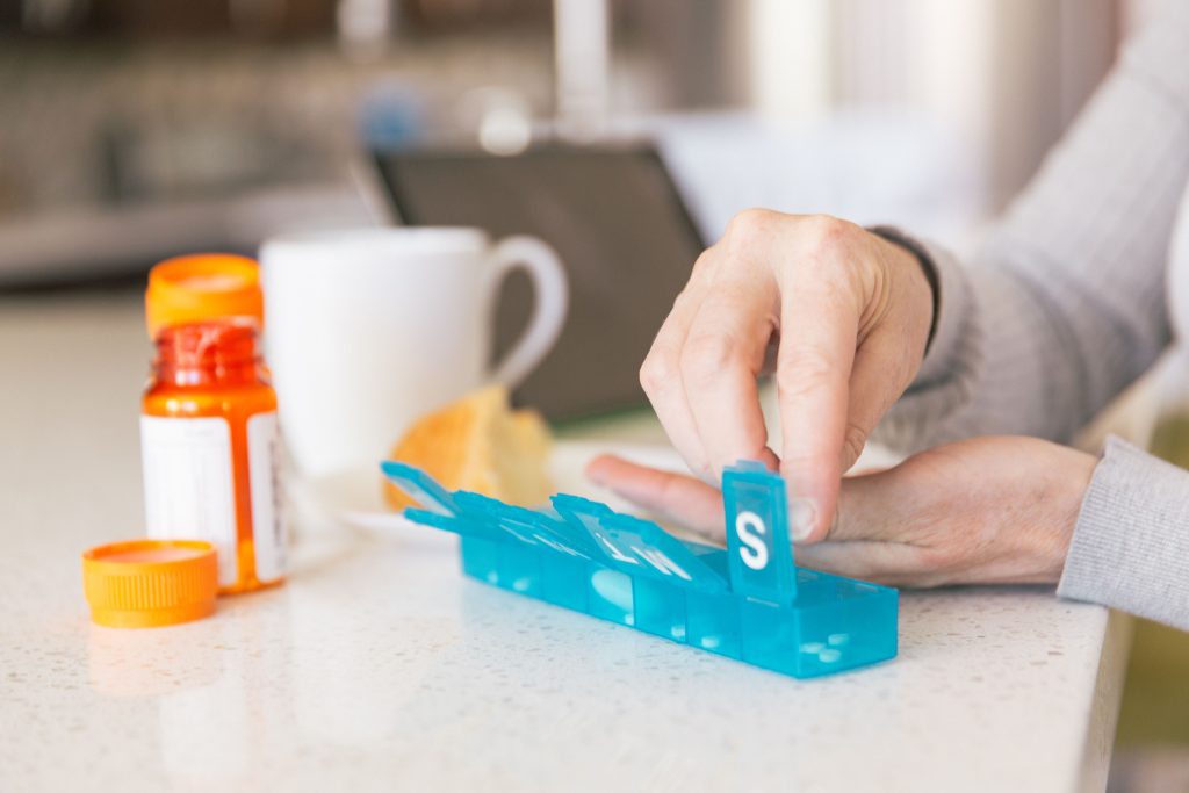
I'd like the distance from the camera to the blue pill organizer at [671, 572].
Roughly 53.7 cm.

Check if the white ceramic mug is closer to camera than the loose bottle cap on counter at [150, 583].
No.

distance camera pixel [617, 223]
Roughly 93.7 cm.

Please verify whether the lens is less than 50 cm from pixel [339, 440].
No.

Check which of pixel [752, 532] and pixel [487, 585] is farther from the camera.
Pixel [487, 585].

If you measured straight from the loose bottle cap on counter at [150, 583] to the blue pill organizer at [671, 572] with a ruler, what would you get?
Roughly 15.5 cm.

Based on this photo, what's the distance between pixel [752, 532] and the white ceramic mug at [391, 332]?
Roughly 28.9 cm.

